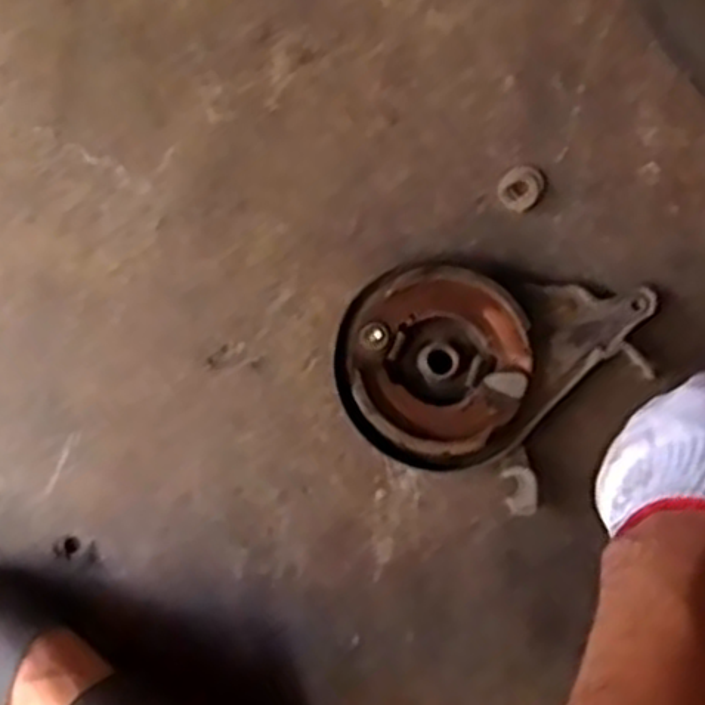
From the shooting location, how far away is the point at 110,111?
24.31 inches

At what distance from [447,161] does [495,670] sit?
302mm

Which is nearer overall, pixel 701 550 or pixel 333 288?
pixel 701 550

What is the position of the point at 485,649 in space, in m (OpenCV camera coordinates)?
(0.076, 0.170, 0.586)

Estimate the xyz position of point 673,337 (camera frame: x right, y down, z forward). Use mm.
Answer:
(195, -9, 609)

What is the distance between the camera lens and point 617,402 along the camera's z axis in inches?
23.13

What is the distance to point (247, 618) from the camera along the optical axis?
1.908 feet

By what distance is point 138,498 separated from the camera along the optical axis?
589 mm

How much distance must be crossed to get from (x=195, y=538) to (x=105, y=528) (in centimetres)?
5.4

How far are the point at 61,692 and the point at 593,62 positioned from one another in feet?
1.562

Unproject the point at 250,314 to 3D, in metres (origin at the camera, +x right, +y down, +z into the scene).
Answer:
(-0.062, -0.023, 0.602)

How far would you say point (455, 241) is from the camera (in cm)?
60.5

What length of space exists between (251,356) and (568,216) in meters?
0.213

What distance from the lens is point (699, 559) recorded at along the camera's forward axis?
0.390 metres

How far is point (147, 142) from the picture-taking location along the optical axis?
2.014ft

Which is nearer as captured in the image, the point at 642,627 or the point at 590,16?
the point at 642,627

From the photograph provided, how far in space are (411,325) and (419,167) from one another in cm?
10.2

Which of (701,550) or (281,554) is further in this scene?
(281,554)

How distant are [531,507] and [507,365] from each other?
8.2cm

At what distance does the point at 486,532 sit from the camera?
590 millimetres

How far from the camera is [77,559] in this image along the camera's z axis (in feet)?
1.930
